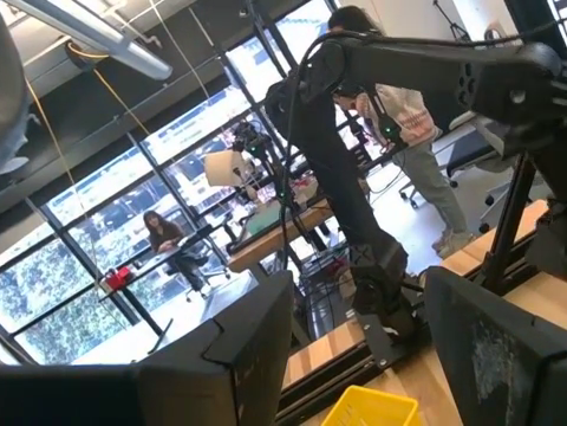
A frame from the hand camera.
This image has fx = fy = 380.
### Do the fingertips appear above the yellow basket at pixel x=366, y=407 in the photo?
Yes.

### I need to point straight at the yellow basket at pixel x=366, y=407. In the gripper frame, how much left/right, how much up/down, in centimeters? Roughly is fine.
Right 4 centimeters, down 33 centimeters.

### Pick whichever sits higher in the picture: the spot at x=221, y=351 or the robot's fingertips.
The robot's fingertips.

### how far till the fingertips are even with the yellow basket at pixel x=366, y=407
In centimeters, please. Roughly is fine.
Approximately 26 centimeters.

